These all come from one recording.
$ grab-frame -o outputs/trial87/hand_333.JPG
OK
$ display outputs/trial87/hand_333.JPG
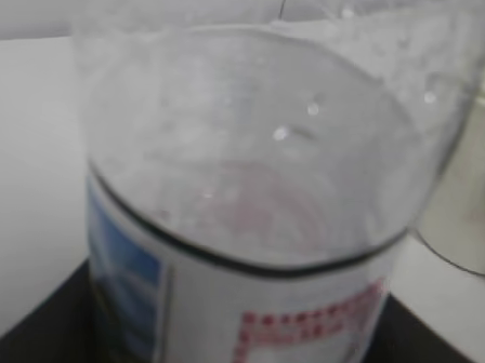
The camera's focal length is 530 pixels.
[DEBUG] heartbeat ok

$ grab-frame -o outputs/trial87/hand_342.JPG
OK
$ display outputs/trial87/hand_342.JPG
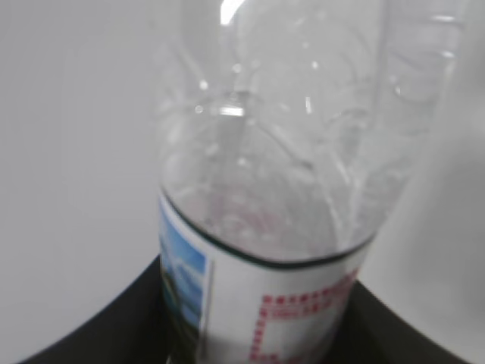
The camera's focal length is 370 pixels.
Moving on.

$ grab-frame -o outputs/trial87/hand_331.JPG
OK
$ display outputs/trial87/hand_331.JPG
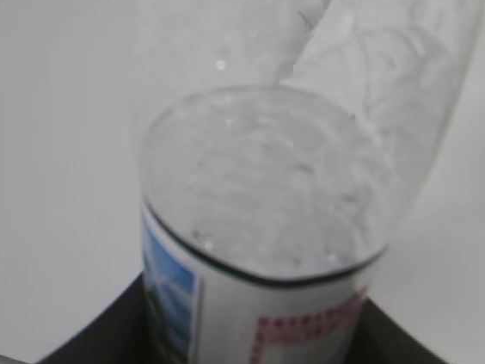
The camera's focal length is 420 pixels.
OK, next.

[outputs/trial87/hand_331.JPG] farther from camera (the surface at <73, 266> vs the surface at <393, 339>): surface at <73, 266>
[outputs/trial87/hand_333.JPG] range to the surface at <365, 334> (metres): 0.097
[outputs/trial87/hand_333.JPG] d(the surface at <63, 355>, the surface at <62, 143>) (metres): 0.195
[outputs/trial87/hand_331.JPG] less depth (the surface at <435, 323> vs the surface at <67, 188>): surface at <435, 323>
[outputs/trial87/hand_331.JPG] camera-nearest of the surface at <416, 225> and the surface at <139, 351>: surface at <139, 351>
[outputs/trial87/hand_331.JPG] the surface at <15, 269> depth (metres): 0.308
